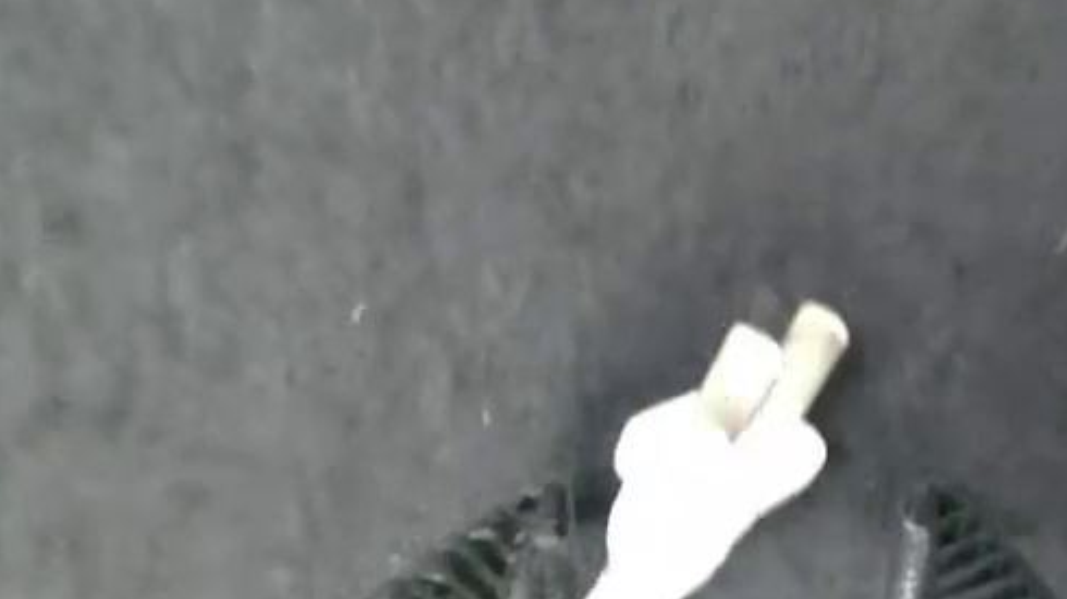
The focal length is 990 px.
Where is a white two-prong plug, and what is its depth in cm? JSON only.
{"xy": [689, 495], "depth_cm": 11.0}
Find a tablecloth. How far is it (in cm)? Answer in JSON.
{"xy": [288, 136], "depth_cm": 10.6}
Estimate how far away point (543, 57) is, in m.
0.10
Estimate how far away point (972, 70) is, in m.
0.10
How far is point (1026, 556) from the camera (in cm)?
12.4
